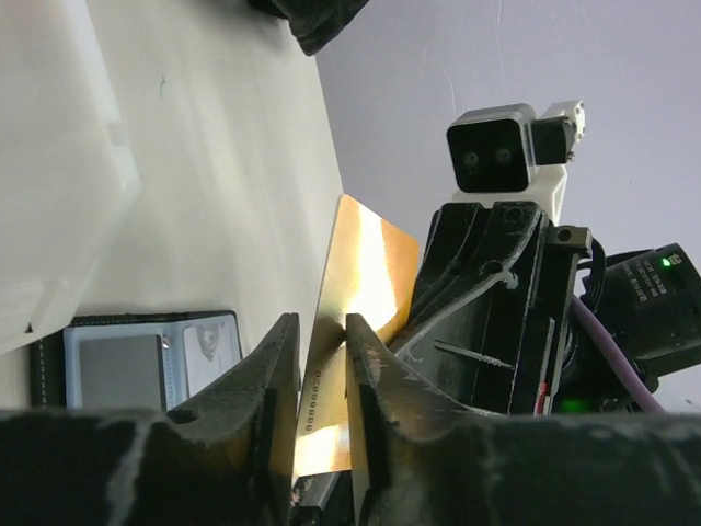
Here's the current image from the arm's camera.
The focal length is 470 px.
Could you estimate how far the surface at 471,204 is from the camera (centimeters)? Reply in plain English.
Looking through the camera, the surface at 471,204 is about 24.0 cm away.
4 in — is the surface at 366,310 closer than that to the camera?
No.
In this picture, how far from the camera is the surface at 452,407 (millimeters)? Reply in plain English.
The depth of the surface at 452,407 is 77 mm.
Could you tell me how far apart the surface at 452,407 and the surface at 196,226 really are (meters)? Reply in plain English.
The actual distance between the surface at 452,407 and the surface at 196,226 is close to 0.260 m.
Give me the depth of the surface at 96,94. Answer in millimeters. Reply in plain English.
The z-distance from the camera to the surface at 96,94 is 133 mm.
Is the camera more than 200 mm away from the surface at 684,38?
Yes.
